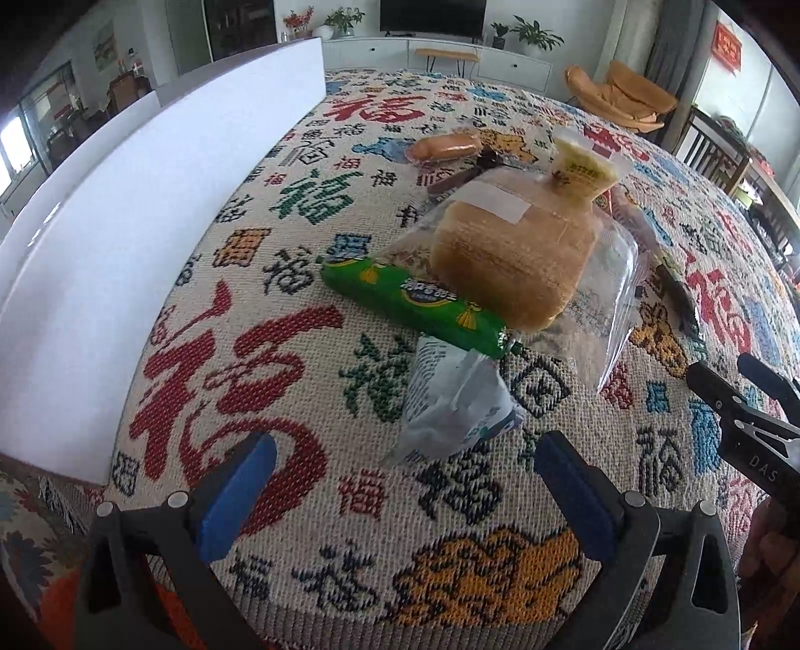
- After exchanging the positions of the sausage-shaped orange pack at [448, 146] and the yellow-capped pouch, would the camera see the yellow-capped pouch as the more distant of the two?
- yes
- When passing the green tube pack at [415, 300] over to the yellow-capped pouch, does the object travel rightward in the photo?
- yes
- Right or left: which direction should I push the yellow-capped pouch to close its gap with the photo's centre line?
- left
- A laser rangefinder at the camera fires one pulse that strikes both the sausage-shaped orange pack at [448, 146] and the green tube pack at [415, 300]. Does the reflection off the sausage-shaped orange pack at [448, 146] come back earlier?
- no
